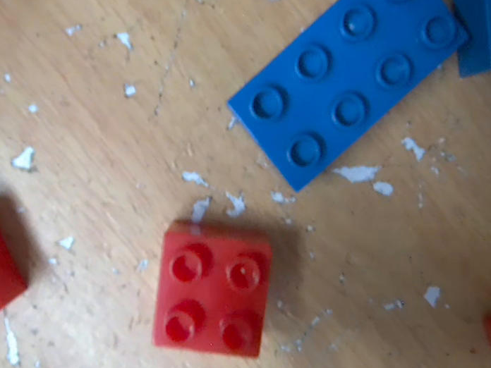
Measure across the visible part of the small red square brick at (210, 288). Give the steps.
Real size ≈ 3.1 cm
Edge pixels: (159, 282), (267, 295)
Size in pixels = √((267 - 159)² + (295 - 282)²) = 109 px
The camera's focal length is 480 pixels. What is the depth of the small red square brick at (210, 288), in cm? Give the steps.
Depth = focal length · real size / size in pixels = 480 · 3.1 / 109 = 13.7 cm
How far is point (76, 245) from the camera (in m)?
0.153
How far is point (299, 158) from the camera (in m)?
0.133
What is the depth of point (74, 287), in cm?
15.4
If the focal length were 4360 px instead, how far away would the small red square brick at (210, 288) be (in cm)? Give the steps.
Depth = focal length · real size / size in pixels = 4360 · 3.1 / 109 = 124.0 cm
